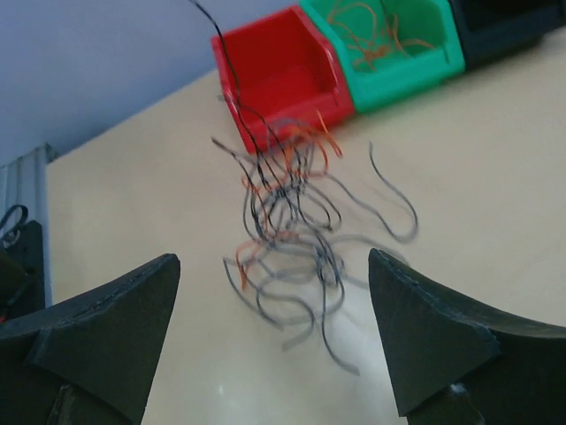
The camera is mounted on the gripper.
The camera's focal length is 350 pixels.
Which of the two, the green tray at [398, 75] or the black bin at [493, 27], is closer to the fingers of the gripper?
The green tray, it's closer.

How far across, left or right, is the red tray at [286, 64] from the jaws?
It's 0.9cm right.

